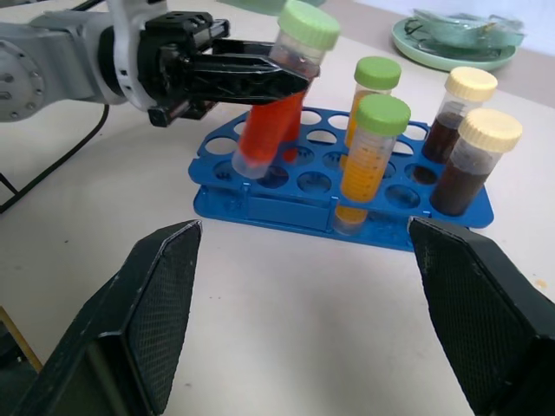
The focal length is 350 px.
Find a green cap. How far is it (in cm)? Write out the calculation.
Location: (382, 114)
Endpoints: (358, 106), (407, 122)
Size in the image = √((407 - 358)² + (122 - 106)²) = 52 px
Actual size ≈ 3.1 cm
Depth = focal length × actual size / size in the image = 350 × 3.1 / 52 = 20.9 cm
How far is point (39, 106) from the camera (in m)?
0.231
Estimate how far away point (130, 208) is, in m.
0.297
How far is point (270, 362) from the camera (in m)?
0.213
